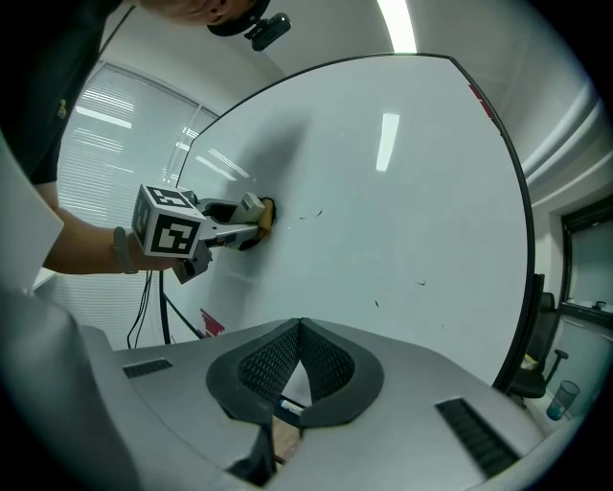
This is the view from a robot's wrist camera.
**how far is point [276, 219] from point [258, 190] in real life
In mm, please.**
Roughly 92 millimetres.

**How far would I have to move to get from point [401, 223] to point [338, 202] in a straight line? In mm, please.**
Looks like 96 millimetres.

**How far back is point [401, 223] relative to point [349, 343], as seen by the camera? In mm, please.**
105 millimetres, approximately.

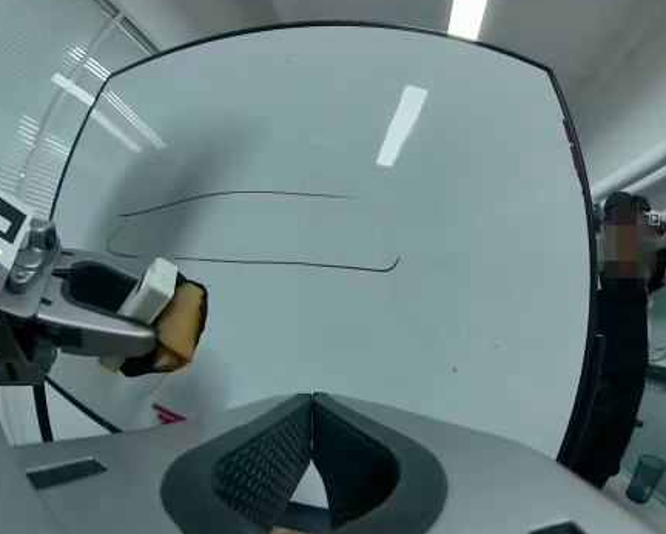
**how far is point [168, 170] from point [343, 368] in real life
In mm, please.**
Roughly 429 millimetres.

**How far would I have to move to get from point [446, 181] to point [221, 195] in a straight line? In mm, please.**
Looks like 330 millimetres.

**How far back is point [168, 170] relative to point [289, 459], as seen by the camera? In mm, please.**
264 millimetres, approximately.

